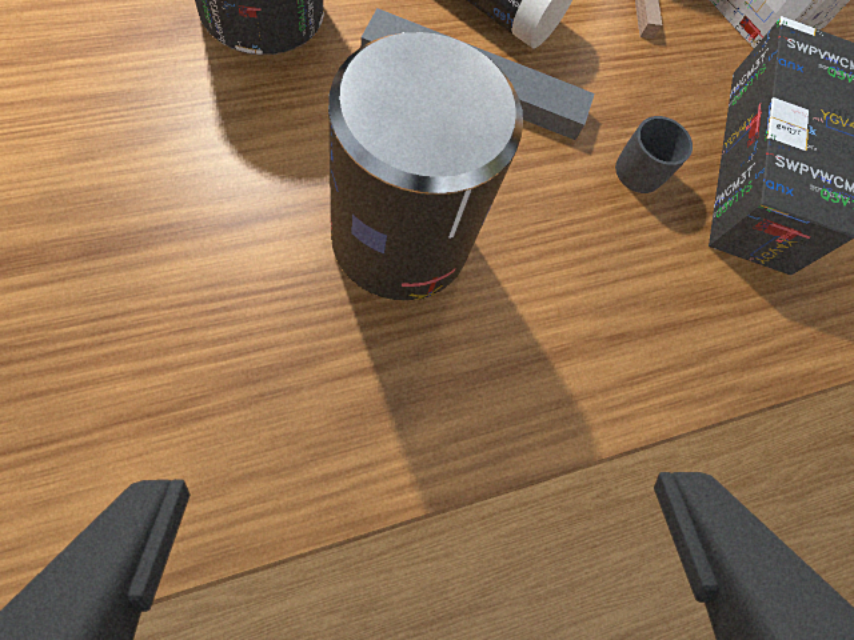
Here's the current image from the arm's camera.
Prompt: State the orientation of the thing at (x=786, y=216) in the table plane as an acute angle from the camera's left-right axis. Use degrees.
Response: 73 degrees

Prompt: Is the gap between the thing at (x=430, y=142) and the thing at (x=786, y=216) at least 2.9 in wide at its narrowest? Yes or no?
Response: Yes

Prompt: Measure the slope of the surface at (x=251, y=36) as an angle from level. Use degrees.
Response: 90 degrees

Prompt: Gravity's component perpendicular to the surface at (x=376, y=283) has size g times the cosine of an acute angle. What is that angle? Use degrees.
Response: 90 degrees

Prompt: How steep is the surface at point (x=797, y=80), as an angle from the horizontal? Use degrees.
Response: 0 degrees

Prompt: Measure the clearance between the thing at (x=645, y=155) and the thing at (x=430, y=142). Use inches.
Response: 4.0 in

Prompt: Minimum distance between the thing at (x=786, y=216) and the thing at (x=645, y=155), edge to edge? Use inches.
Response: 1.3 in

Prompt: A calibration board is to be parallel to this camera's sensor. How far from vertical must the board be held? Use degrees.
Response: 68 degrees

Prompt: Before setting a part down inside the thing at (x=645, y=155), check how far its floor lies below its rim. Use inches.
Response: 1.0 in

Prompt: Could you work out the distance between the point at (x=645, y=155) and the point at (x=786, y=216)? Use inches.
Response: 3.1 in

